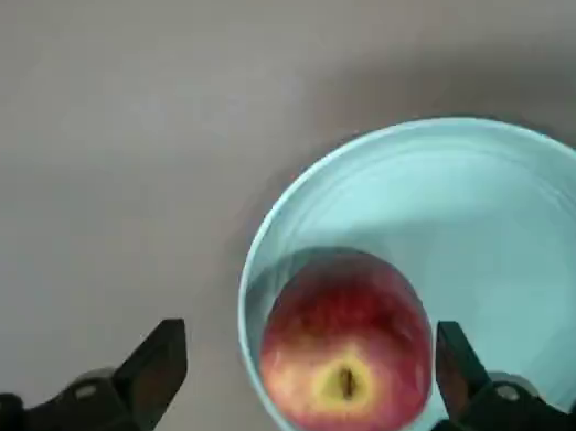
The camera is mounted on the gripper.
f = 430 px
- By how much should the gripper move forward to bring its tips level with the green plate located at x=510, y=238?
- Around 6.6 cm.
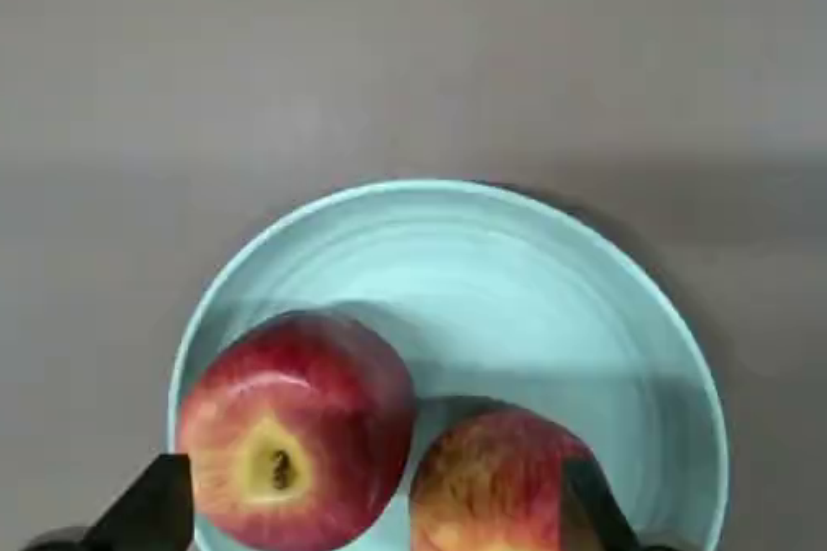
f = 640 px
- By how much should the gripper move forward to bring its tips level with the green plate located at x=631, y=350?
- Around 6.8 cm.
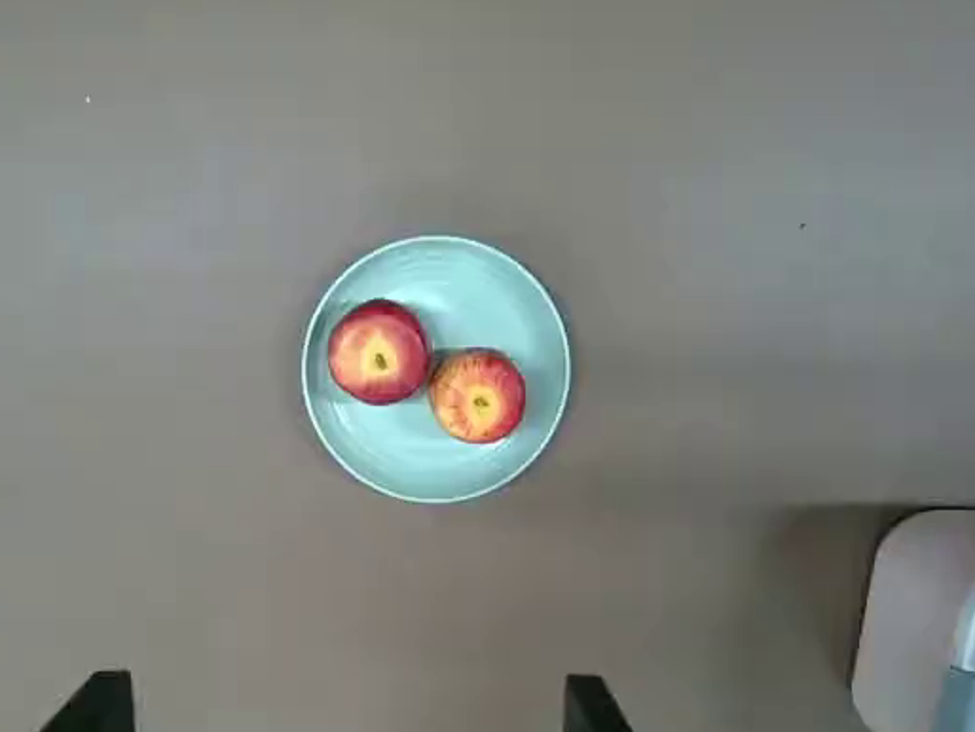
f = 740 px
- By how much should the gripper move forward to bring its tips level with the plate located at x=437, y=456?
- Around 42.6 cm.
